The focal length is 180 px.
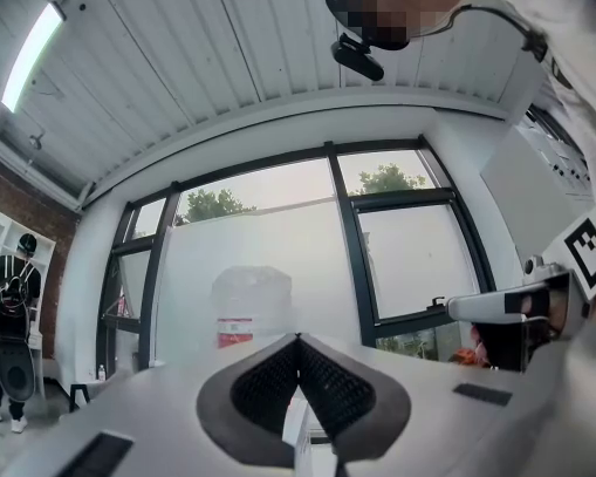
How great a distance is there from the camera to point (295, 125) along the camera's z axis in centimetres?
135.4

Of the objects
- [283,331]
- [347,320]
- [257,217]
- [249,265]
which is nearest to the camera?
[283,331]

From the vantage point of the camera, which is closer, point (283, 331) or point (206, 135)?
point (283, 331)

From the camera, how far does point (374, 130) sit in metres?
1.392

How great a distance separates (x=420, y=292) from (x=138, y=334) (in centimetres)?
220.2

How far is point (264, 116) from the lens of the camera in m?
1.302

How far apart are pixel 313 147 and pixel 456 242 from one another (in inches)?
54.70

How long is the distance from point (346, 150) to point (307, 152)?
0.348 metres

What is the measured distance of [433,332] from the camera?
0.869 metres

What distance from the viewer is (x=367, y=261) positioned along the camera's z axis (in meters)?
1.019

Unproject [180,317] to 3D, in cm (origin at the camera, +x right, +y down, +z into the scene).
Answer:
(-89.8, 59.4, 112.8)

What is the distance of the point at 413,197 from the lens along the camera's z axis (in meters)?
1.144

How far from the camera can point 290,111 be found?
128.8 cm

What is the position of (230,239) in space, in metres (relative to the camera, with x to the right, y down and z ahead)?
(-0.528, 0.006, 1.323)

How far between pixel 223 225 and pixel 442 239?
1653 millimetres

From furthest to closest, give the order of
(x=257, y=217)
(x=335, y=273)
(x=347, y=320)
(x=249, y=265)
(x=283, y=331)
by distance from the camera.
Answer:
(x=257, y=217) → (x=249, y=265) → (x=335, y=273) → (x=347, y=320) → (x=283, y=331)

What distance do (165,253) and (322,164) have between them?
163.0 cm

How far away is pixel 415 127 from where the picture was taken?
4.354ft

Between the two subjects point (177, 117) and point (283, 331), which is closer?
point (283, 331)

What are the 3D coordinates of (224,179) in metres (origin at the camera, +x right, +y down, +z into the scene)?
(-0.729, -0.590, 1.647)

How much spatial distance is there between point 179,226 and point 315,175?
4.372ft

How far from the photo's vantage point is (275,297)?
1.635ft

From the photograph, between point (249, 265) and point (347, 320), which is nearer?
point (347, 320)
